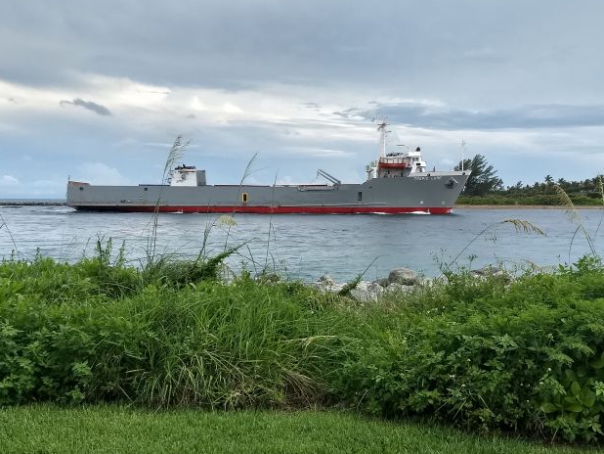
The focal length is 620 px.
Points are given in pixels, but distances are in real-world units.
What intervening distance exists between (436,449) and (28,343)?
303 centimetres

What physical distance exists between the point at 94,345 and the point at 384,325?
246 cm

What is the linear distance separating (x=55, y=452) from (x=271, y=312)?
2.03 metres

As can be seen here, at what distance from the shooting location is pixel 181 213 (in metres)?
55.2

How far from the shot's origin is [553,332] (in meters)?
3.93

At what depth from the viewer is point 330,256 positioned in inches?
862

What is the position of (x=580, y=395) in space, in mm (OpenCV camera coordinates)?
(1659, 1006, 3656)

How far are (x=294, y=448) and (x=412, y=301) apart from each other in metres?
3.24

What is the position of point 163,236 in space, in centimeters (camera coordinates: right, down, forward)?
(-301, 20, 1367)

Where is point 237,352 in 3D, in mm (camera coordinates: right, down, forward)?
(-476, 937, 4662)

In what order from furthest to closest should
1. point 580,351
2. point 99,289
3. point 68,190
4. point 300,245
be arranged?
1. point 68,190
2. point 300,245
3. point 99,289
4. point 580,351

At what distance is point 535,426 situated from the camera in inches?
151

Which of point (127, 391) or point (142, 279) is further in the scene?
point (142, 279)

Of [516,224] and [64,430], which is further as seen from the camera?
[516,224]

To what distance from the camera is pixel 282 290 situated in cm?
619

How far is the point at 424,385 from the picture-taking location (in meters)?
4.02

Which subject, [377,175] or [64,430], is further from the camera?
[377,175]

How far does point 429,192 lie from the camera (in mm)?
56639

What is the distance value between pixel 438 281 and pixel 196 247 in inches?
155

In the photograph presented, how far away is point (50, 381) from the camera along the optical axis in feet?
14.5

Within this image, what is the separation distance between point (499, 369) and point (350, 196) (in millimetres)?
52581

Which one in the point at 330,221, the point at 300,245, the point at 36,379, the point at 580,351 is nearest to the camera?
the point at 580,351

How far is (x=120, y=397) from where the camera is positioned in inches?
179
